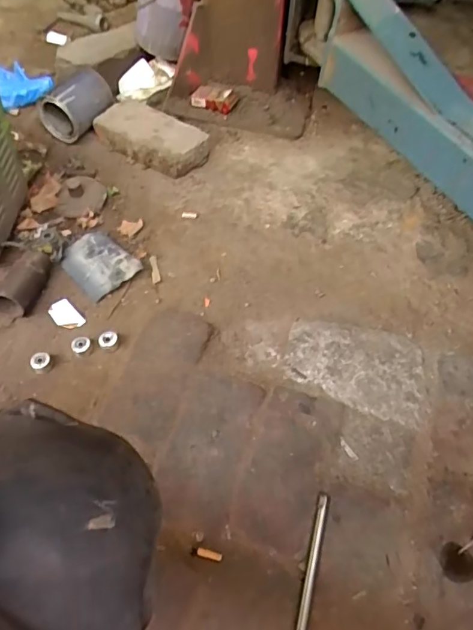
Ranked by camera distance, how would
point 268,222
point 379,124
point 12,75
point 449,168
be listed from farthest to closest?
point 12,75 → point 268,222 → point 379,124 → point 449,168

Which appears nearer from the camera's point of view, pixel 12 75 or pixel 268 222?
pixel 268 222

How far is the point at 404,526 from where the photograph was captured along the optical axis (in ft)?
2.12

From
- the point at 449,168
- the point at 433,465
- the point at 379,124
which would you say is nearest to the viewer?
the point at 433,465

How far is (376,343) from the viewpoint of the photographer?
2.630 feet

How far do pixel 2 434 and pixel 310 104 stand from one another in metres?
1.02

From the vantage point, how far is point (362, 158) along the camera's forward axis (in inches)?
40.54

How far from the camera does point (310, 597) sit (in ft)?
1.95

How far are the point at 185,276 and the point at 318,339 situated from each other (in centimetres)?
28.1

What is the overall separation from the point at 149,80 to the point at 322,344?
79.7cm

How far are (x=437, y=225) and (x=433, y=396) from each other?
0.38 meters

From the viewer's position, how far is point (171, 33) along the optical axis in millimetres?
1035

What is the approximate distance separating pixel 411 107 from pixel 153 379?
593 millimetres

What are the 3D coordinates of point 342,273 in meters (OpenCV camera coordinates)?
(0.204, -0.080, 0.923)

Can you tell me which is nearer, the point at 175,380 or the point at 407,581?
the point at 407,581

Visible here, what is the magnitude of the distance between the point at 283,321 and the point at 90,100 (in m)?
0.67

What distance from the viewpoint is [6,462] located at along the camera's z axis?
268mm

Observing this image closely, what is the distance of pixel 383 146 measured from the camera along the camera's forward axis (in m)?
1.06

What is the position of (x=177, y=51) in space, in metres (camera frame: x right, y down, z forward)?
(-0.130, -0.586, 1.064)

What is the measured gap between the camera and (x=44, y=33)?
1289 millimetres

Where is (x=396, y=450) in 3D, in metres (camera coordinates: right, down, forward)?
(0.236, 0.201, 0.707)

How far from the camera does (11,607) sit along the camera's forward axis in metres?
0.23

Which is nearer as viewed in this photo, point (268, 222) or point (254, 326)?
point (254, 326)
